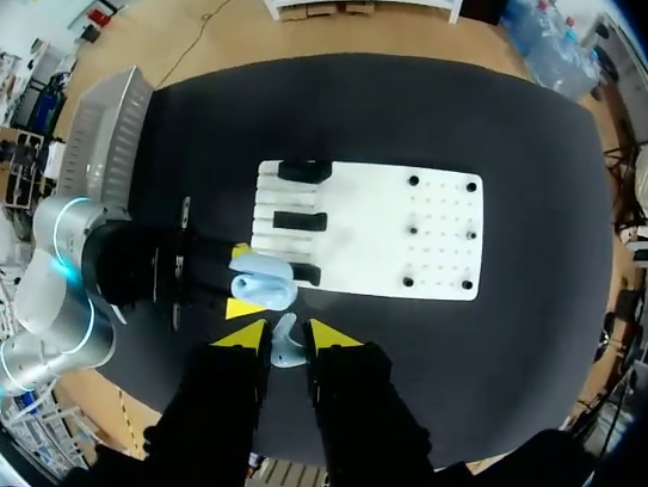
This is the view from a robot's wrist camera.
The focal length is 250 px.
How far is pixel x=279, y=370 located from the small pale earbud at x=285, y=344? [inches] -> 10.1 inches.
Is the small pale earbud at x=285, y=344 at less than 3 inches from the camera? Write 1 for yes and 0 for no. -> 0
Compared with pixel x=460, y=283, is pixel x=124, y=174 farther from the camera? Write 1 for yes and 0 for no. -> 1
What is the distance between the camera and pixel x=498, y=115? [inches] -> 10.7 inches.
